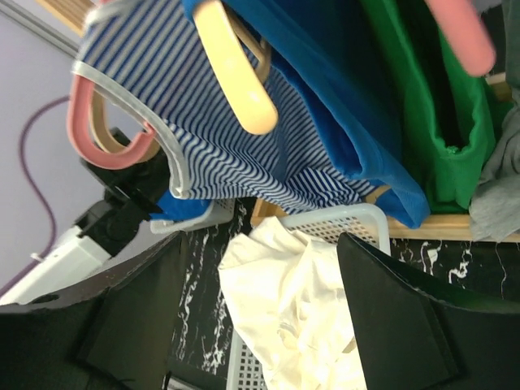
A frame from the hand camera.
Prompt: Lateral offset, tool tip to the white basket at x=363, y=219?
Response: right by 0.152 m

Prompt: Give the along-axis distance from the fingertip plane to the white basket at x=363, y=219.
Response: 0.199 m

